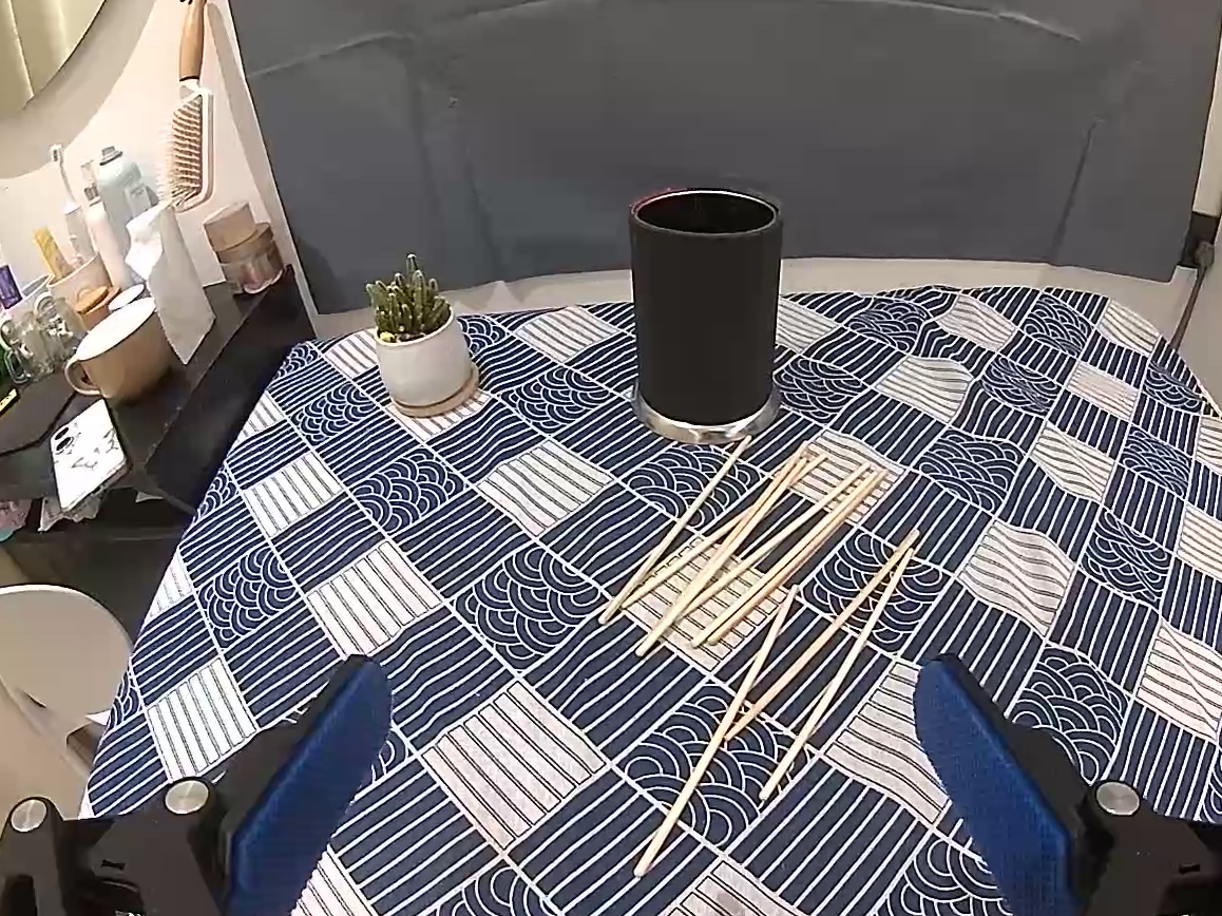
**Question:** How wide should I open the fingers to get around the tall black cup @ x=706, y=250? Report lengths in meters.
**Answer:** 0.097 m

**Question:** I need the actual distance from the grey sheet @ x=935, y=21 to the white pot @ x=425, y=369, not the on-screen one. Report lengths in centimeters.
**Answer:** 59.7 cm

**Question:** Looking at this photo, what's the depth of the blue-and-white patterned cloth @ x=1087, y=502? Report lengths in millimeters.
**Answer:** 406 mm

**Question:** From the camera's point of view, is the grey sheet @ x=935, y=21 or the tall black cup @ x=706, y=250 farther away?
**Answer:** the grey sheet

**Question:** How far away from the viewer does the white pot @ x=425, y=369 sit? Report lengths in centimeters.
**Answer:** 48.7 cm

